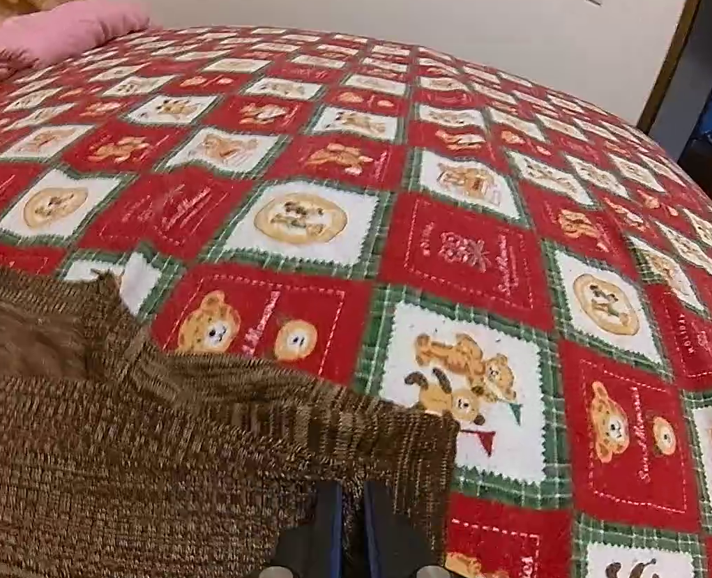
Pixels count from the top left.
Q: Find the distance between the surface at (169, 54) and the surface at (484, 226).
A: ~66.1 centimeters
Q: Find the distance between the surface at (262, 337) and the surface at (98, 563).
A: ~11.2 centimeters
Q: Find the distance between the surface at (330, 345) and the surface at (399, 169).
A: ~17.9 centimeters
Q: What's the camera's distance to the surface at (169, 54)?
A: ~62.4 centimeters
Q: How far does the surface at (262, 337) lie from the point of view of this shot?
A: ~17.9 centimeters
